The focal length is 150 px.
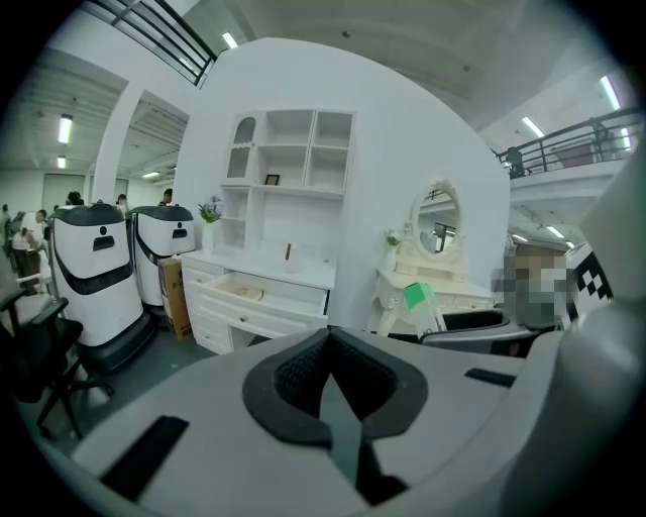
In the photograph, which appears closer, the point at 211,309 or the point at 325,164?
the point at 211,309

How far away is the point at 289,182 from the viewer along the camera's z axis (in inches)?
49.23

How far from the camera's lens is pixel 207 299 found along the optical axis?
533mm

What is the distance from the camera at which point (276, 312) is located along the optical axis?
0.508m

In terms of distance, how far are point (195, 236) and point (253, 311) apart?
5.005ft

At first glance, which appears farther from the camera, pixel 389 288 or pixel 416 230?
pixel 416 230

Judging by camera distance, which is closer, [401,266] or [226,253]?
[226,253]

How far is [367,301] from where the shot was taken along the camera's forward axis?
1361 mm

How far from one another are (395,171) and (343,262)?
922mm

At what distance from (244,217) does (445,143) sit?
206.3cm

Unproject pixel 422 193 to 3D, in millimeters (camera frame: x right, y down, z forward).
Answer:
(848, -553, 1149)

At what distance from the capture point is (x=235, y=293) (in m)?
0.644

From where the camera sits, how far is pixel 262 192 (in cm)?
122.2

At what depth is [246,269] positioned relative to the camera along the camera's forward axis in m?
0.759

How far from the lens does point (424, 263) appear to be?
120.5 cm

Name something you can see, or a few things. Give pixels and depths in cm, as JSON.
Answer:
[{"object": "drawer", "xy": [265, 295], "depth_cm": 77.9}]

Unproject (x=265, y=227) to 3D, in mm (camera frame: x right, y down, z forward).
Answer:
(-546, -263, 1329)

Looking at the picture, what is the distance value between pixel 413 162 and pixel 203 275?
1.836m
